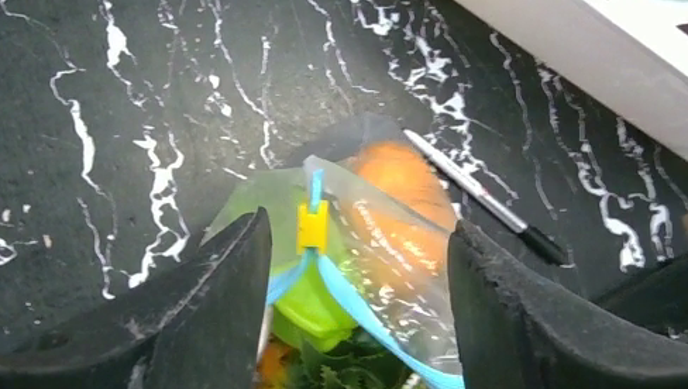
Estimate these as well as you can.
In this image, the depth of the spot at pixel column 198, row 45 is roughly 16.4 inches.
The vector from the spot at pixel column 582, row 193 to the spot at pixel column 16, row 57 has a length of 16.8 inches.
In the comparison between the spot at pixel column 582, row 193 and the spot at pixel column 140, row 121, the closer to the camera is the spot at pixel column 140, row 121.
The distance between the lens and the spot at pixel column 253, row 331 is 5.3 inches.
The camera sees the spot at pixel column 33, row 2 at a depth of 15.4 inches.
